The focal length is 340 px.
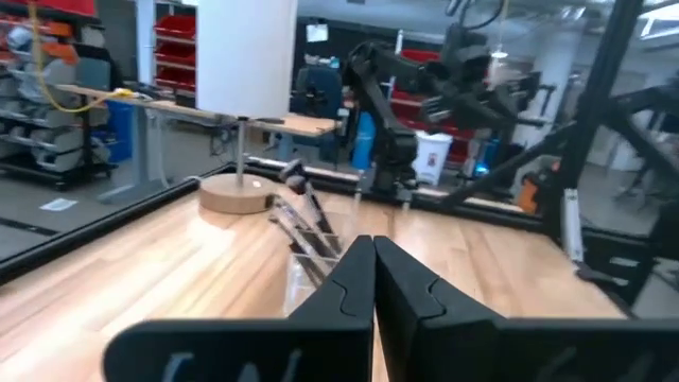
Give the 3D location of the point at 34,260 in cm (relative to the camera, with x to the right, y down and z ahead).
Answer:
(-34.9, 7.6, 38.6)

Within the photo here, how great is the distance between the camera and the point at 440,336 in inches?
2.08

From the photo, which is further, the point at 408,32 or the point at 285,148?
the point at 408,32

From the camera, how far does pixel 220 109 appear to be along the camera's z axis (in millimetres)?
561

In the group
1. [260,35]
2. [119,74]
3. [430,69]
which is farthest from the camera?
[119,74]

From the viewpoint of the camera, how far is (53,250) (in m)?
0.41

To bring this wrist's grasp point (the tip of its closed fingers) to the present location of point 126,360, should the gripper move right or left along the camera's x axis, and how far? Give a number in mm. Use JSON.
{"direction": "left", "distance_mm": 32}

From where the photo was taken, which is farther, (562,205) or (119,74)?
(119,74)

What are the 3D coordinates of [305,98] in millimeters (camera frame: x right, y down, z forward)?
(-290, -744, 2670)

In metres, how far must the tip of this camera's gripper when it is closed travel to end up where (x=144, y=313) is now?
0.33

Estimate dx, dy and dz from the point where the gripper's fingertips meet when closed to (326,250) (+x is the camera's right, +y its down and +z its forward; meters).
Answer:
(-0.030, 0.053, 0.325)

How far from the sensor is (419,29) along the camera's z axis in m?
4.07

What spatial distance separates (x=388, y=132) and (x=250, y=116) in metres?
0.30

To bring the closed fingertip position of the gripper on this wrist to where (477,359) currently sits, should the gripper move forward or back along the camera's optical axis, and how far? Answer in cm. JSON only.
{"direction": "back", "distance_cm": 6.9}

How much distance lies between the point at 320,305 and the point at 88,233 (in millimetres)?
509

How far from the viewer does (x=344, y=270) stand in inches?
3.15

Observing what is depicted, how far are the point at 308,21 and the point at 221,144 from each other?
2330 mm

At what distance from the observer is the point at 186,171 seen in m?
3.00

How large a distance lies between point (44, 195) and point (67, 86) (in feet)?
2.61

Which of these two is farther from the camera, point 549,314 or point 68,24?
point 68,24

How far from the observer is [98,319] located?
1.072ft

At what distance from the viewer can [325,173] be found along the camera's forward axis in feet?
2.88

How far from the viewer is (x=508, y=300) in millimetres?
464

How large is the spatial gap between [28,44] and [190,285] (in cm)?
286.9

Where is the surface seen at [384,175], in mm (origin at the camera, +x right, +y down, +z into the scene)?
(94, -41, 765)

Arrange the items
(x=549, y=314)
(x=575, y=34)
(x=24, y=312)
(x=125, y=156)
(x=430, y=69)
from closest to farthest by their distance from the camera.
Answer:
1. (x=24, y=312)
2. (x=549, y=314)
3. (x=430, y=69)
4. (x=125, y=156)
5. (x=575, y=34)

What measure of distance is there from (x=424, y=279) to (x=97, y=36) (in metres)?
3.24
